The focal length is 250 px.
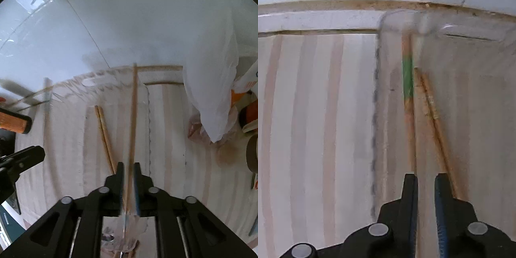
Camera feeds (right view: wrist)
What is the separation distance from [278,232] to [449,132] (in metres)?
0.236

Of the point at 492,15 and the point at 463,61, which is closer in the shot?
the point at 492,15

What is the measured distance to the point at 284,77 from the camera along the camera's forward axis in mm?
273

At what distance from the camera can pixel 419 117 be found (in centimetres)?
26.6

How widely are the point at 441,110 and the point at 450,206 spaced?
0.187 m

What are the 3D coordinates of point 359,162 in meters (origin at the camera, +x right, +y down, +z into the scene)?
(-0.030, 0.036, 0.266)

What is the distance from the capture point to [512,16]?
0.755 ft

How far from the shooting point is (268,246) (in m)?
0.258

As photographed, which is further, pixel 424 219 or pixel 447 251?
pixel 424 219

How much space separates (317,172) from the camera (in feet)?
0.870

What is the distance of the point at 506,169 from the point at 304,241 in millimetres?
252

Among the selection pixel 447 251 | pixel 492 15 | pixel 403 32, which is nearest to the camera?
pixel 447 251

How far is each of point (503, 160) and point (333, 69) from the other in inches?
8.75

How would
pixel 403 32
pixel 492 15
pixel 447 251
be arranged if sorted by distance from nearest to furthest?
pixel 447 251, pixel 492 15, pixel 403 32

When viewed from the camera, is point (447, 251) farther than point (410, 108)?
No

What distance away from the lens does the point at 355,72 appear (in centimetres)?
27.3

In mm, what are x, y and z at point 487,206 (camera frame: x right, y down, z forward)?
(114, 92, 260)

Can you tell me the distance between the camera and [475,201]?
26.1 centimetres

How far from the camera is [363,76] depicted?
0.273m

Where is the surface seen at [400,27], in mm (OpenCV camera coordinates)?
(14, -115, 264)

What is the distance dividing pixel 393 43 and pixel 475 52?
9.8 centimetres

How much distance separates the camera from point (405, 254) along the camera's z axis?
0.230ft

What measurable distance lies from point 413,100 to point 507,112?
0.114 m
